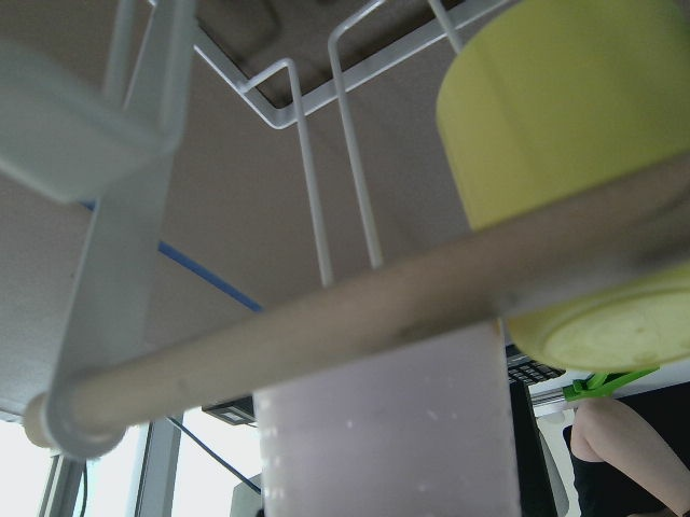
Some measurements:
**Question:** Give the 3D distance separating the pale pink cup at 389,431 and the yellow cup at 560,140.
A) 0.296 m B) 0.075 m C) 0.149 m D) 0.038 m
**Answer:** B

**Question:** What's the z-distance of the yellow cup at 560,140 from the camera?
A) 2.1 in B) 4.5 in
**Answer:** B

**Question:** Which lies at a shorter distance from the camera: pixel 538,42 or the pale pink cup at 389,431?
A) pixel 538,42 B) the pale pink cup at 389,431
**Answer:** B

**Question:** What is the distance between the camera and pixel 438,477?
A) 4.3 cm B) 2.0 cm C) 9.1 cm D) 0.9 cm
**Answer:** C

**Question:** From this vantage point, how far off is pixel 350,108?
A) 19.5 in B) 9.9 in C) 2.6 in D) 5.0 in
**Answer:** B

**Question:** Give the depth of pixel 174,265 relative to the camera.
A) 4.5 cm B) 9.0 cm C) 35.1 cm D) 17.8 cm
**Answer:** C

